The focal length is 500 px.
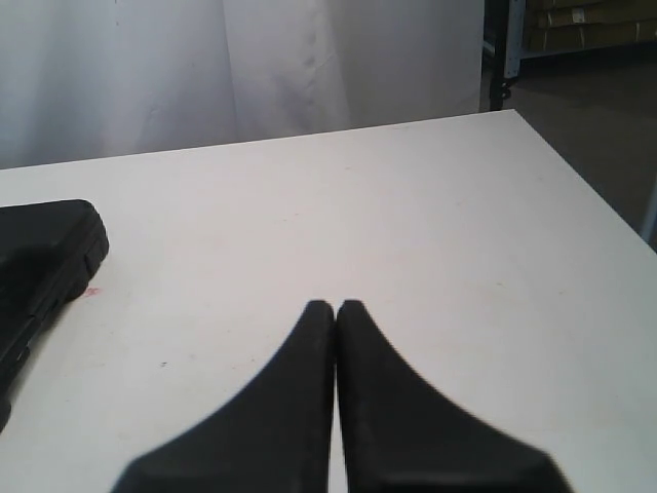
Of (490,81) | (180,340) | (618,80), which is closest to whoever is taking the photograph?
(180,340)

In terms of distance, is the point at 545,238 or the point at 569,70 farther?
the point at 569,70

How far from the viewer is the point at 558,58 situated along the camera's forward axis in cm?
292.4

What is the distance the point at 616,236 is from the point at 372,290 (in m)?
0.221

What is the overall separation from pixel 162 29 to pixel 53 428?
0.586 metres

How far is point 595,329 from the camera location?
14.20 inches

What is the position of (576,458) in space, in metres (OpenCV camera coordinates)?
(0.138, 0.129, 0.283)

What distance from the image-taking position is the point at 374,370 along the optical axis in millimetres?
83

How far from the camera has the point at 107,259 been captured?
19.42 inches

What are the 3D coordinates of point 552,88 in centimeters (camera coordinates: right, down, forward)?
(115.1, -69.9, 260.6)

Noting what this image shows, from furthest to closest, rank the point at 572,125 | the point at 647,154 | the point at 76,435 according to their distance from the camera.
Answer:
the point at 572,125 > the point at 647,154 > the point at 76,435

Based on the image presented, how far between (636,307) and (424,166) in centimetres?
27.4

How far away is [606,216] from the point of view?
47.2 cm

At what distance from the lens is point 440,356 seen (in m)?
0.352

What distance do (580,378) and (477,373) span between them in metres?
0.063

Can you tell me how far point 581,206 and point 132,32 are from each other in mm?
640

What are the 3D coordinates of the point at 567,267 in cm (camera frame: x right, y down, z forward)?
(19.7, 3.4, 41.8)

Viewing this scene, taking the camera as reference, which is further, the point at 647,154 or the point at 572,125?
the point at 572,125

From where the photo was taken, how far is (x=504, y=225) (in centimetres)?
47.6

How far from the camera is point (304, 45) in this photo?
76.6 cm

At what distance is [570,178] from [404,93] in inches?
14.21

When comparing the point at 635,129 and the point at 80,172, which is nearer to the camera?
the point at 80,172

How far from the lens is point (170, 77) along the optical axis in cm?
77.4
